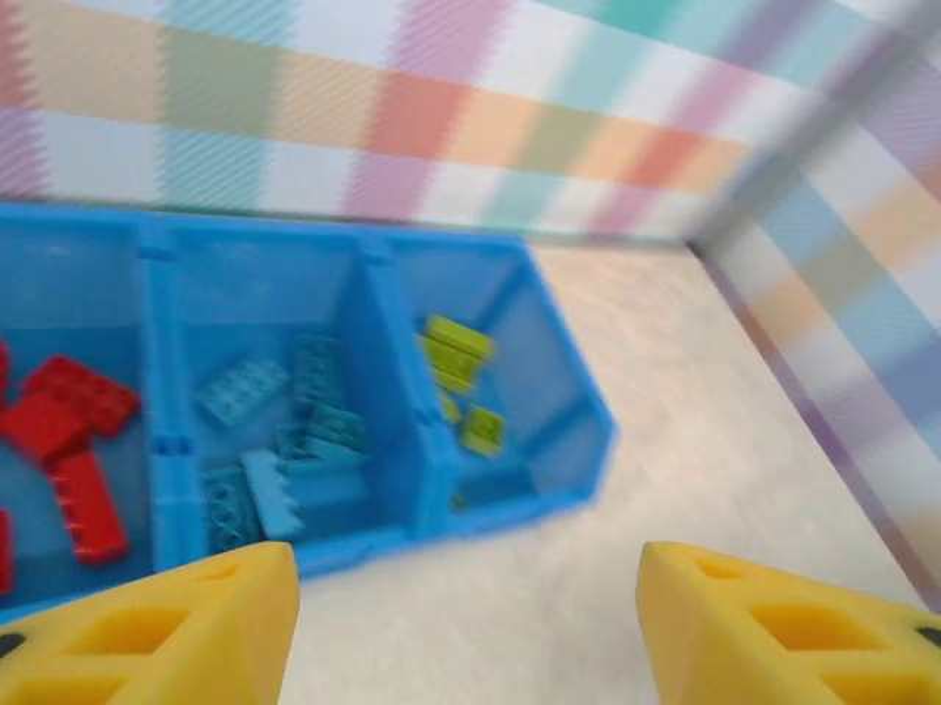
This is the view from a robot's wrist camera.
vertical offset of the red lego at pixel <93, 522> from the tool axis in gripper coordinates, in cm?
down 16.5 cm

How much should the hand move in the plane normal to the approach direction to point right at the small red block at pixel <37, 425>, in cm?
left 26.3 cm and down 12.2 cm

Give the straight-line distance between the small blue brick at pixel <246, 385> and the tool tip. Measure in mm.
385 mm

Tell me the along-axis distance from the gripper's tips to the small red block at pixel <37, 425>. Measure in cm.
23.1 cm

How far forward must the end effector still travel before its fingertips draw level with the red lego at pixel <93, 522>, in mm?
193 mm

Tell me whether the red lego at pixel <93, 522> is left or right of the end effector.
left

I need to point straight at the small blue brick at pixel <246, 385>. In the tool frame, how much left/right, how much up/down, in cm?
left 16.5 cm and down 14.2 cm

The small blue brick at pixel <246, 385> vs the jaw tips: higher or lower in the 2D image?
higher

